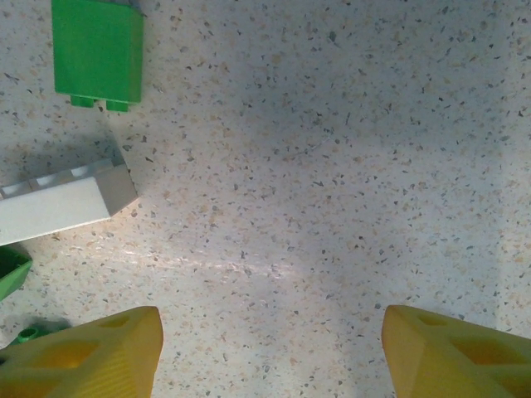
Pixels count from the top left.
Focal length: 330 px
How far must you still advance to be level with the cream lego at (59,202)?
0.052 meters along the approach axis.
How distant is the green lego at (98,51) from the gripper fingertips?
0.127 meters.
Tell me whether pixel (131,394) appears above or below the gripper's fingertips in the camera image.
In the camera image, pixel (131,394) is below the gripper's fingertips.
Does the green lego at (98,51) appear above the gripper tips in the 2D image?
Yes.
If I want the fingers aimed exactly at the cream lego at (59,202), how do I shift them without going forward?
Shift it 0.088 meters left and 0.012 meters up.
